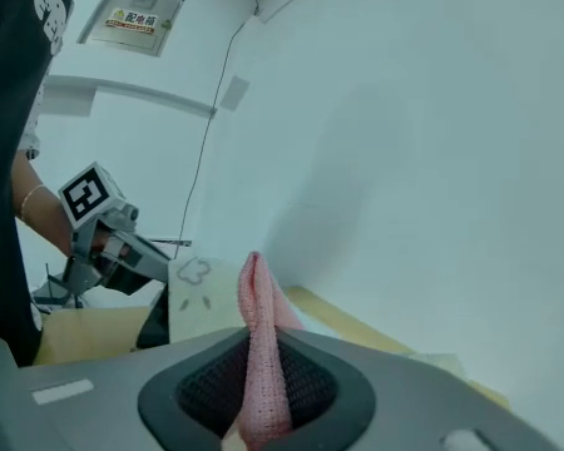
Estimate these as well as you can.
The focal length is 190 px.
So how far away from us is the pink cloth in this picture? If something is missing from the image, reply 'null'.
=> It's about 88 mm away.
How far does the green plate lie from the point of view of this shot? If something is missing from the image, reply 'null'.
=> null
